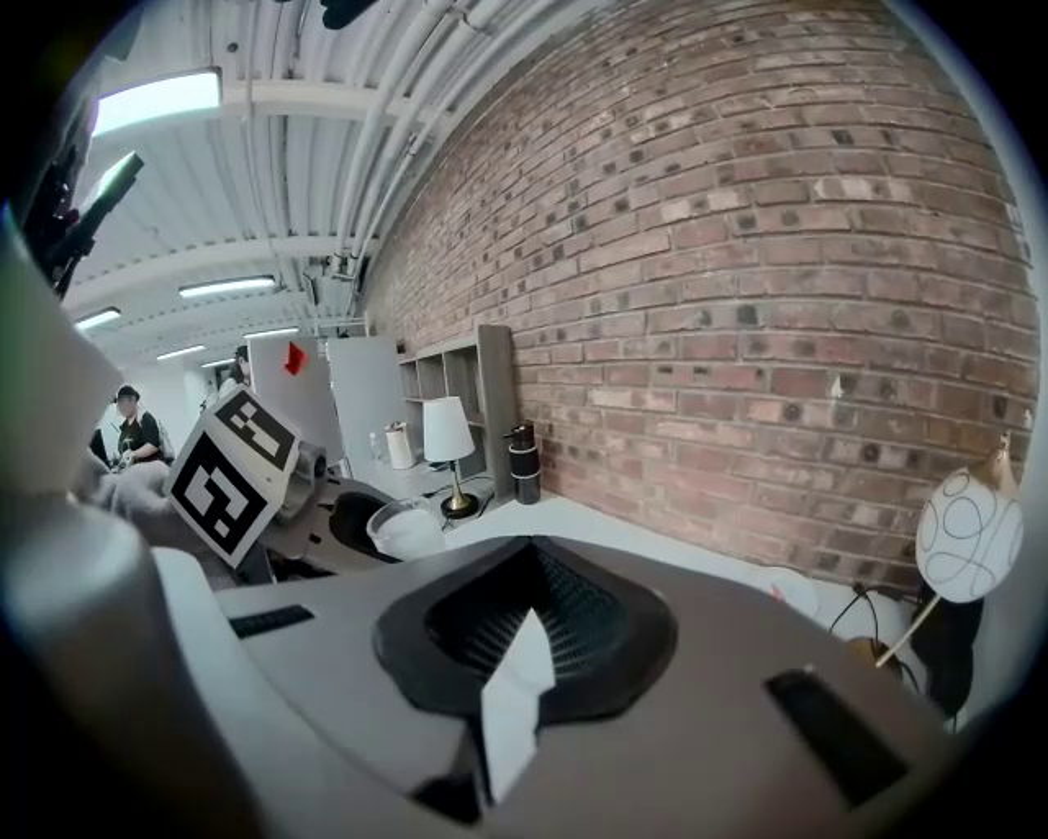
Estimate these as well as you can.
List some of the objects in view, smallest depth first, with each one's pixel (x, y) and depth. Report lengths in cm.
- clear plastic container: [403, 530], 16.7 cm
- white table lamp: [447, 436], 70.8 cm
- black bottle: [523, 449], 74.1 cm
- gray wooden shelf: [477, 369], 101.1 cm
- white cylindrical container: [400, 453], 116.0 cm

